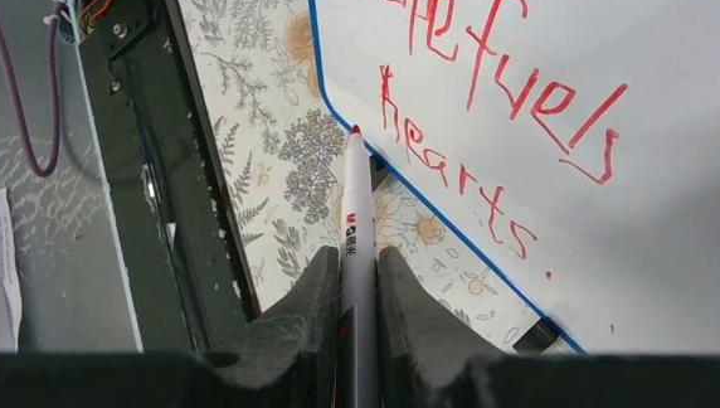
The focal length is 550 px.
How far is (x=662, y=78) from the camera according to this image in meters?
0.155

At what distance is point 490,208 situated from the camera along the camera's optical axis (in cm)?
27.9

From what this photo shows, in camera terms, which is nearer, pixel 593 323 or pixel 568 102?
pixel 568 102

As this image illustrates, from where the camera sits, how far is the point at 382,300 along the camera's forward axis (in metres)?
0.114

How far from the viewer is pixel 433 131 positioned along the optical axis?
0.919 feet

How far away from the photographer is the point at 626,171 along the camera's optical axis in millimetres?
187

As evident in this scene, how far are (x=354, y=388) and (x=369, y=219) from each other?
2.37 inches

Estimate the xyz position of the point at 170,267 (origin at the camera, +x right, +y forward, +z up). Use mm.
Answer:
(-164, 472, -55)

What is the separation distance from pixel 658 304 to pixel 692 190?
0.063 meters

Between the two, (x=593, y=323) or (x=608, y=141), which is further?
(x=593, y=323)

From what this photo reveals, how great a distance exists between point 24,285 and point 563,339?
55.1cm

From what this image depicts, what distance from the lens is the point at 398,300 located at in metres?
0.103

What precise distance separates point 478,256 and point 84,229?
1.325ft

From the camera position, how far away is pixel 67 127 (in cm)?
57.0

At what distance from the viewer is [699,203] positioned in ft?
0.555

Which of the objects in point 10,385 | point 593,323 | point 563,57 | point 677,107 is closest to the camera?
point 10,385

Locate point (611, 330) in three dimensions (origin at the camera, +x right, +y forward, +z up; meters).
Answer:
(0.116, 0.251, -0.058)
